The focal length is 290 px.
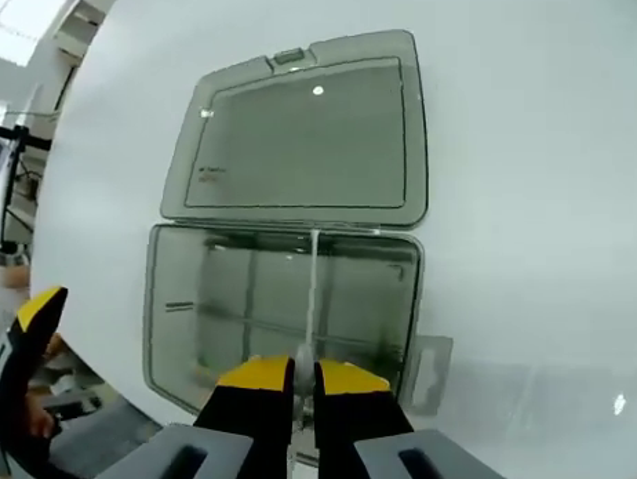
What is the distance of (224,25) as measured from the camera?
239mm

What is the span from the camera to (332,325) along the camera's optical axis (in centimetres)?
16.6

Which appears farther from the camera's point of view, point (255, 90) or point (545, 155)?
point (255, 90)

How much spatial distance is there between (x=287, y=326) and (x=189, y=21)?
1.237 ft

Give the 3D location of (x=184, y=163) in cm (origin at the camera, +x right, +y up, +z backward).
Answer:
(-9.5, 5.3, -18.5)

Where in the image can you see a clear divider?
[315,305]

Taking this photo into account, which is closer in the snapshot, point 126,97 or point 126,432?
point 126,432

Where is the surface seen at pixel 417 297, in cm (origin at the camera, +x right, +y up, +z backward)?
(3.8, -2.3, -10.8)

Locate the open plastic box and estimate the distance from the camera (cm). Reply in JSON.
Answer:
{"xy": [159, 305], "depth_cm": 17.2}

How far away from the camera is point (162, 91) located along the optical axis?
0.865 ft

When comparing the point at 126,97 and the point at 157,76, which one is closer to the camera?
the point at 157,76

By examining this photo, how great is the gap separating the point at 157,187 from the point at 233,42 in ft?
0.53

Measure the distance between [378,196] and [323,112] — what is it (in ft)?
0.20

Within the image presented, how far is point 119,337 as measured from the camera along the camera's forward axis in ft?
0.82

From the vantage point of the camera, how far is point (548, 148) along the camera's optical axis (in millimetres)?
126

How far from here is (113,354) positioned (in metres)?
0.25

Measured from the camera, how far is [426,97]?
0.518 feet

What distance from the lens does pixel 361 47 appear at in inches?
5.72

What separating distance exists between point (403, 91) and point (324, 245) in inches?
3.81
